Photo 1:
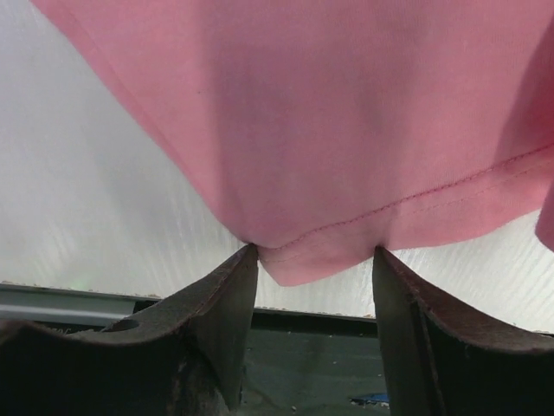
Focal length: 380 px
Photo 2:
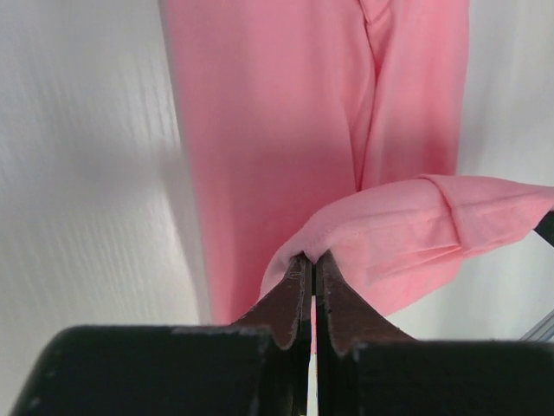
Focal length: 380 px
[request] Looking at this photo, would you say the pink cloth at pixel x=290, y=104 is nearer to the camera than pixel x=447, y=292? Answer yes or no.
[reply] yes
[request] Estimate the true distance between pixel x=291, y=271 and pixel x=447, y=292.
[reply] approx. 30.9 centimeters
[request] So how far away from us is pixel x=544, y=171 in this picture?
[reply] approx. 39.5 centimeters
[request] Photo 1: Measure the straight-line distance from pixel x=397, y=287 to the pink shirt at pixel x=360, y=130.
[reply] approx. 4.8 centimeters
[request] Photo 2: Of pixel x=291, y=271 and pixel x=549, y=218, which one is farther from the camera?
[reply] pixel x=549, y=218
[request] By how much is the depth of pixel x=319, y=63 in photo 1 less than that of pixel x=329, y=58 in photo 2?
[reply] 10.2 centimeters
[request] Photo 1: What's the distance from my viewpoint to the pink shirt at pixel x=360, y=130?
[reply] approx. 11.2 centimeters
